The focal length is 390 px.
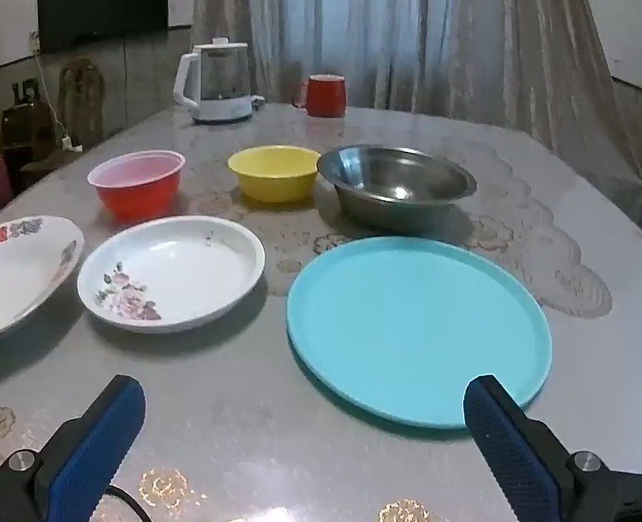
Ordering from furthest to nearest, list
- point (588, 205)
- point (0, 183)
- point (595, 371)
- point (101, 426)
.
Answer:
point (0, 183) → point (588, 205) → point (595, 371) → point (101, 426)

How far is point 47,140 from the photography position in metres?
2.03

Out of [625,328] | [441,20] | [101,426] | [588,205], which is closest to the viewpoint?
[101,426]

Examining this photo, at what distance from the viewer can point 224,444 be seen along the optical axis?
194 mm

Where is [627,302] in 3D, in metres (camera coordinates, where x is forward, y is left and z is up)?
(0.314, -0.321, -0.043)

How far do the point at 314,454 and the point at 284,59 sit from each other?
1967 mm

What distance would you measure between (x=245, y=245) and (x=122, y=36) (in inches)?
88.22

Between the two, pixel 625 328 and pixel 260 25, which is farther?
pixel 260 25

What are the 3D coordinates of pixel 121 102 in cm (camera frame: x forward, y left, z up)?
(201.2, 120.3, 97.2)

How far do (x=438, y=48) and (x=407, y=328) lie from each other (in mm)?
1865

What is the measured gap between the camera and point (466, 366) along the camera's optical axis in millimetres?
246

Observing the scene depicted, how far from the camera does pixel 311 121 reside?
2.587 ft

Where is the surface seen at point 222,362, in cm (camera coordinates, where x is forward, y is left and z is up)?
(24.6, 6.4, -6.7)

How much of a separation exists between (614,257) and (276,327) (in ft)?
1.38

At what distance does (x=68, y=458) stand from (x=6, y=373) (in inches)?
9.23

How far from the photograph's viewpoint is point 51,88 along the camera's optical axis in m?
1.93

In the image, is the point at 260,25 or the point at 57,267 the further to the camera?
the point at 260,25

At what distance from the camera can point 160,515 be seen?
153mm

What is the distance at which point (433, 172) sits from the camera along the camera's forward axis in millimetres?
455

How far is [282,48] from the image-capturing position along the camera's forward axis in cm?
176.4

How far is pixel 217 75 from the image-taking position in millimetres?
713

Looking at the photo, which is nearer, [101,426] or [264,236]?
[101,426]

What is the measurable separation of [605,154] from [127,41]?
2.73 m
